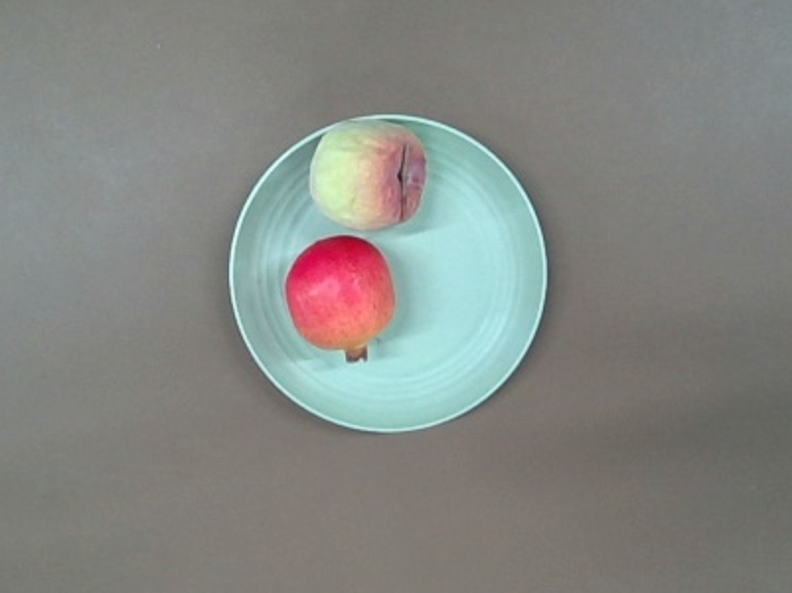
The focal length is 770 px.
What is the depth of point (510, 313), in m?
0.556
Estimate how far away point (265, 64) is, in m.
0.547
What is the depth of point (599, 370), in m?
0.573
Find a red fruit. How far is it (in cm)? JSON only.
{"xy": [338, 283], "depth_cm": 48.8}
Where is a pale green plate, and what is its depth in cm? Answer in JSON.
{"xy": [467, 257], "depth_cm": 56.2}
